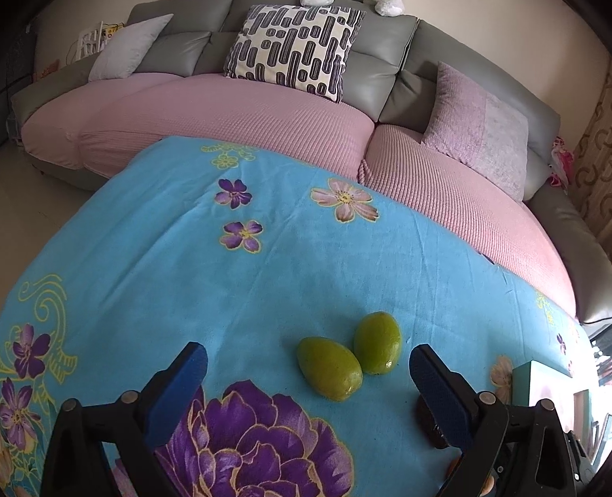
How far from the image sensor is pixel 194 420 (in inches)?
4.68

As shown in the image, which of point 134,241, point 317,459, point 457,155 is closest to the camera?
point 317,459

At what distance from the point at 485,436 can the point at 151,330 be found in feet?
0.647

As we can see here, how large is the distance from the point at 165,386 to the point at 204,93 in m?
0.653

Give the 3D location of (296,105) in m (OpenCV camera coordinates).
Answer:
(-0.023, -0.352, 0.535)

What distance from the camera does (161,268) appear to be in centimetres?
18.4

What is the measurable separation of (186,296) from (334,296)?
12.4 cm

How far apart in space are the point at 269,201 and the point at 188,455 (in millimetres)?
247

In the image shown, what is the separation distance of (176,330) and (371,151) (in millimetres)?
549

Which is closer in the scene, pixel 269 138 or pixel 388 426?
pixel 388 426

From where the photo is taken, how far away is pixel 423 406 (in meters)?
0.158

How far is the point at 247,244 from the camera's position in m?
0.224

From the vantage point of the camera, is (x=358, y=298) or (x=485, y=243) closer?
(x=358, y=298)

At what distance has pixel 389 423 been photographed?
14.7 centimetres

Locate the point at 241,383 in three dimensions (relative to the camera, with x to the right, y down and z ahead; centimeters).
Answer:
(-4.4, 9.1, 14.6)

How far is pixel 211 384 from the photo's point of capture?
0.459 feet

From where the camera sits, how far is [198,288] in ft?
0.601

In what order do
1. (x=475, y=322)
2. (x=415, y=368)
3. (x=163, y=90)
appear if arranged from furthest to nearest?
(x=163, y=90) > (x=475, y=322) > (x=415, y=368)

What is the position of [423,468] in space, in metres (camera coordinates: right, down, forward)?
(0.095, 0.172, 0.122)

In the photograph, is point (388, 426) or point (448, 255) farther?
point (448, 255)

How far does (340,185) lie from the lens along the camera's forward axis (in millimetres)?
322

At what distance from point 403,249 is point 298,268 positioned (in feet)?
0.438

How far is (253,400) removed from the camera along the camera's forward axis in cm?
14.0
